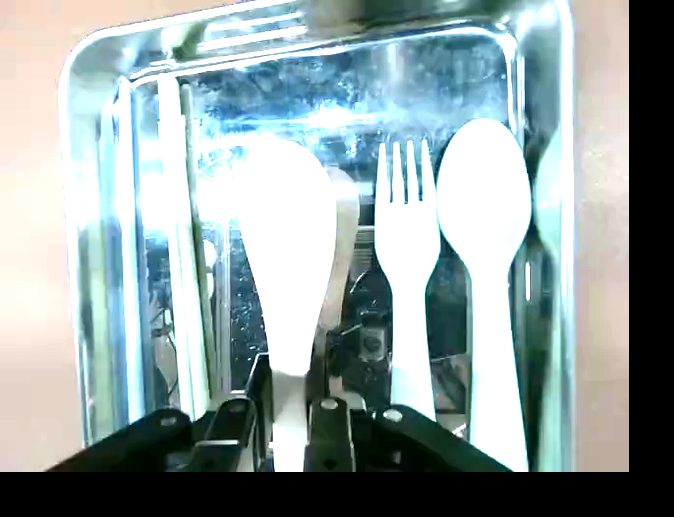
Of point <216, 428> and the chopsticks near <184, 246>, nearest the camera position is point <216, 428>.
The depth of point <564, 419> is 13.2 cm.
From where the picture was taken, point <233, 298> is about 18.1 cm away.
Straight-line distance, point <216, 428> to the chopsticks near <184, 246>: 10.3 cm.
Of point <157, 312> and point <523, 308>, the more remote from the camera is point <157, 312>.
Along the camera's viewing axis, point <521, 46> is 14.2 cm out.
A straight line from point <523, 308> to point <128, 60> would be 20.7 cm long.
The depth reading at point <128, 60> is 18.1 cm.
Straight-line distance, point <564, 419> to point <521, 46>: 13.7 cm.
